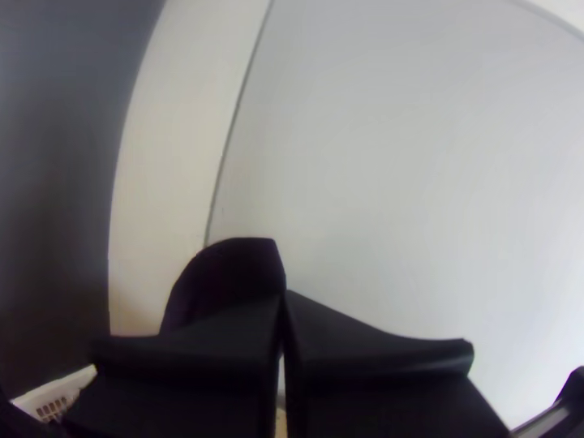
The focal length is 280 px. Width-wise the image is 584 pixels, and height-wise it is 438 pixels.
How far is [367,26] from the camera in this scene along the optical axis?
552 millimetres

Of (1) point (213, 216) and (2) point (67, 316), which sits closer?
(1) point (213, 216)

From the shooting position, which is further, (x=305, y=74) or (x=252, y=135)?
(x=252, y=135)

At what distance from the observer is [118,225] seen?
1033 mm

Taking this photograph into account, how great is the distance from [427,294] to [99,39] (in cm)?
135.6

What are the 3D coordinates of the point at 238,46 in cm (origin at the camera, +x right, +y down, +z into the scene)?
(-15.5, -51.4, 70.8)

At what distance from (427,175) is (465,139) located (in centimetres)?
12.0

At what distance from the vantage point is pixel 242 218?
2.423ft

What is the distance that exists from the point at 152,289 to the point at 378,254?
32.81 inches

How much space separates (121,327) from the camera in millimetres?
1124

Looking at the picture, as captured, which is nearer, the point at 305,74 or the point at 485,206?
the point at 485,206

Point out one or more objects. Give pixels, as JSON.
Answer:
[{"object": "large dark cloth", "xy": [228, 272]}]

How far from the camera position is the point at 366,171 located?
595 mm

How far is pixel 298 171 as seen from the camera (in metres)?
0.66

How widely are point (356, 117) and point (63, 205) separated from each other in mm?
1096

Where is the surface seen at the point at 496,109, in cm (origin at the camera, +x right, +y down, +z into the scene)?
(44.7, -23.9, 45.2)

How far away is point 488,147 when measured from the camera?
473mm

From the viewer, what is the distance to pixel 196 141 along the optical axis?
2.614 feet
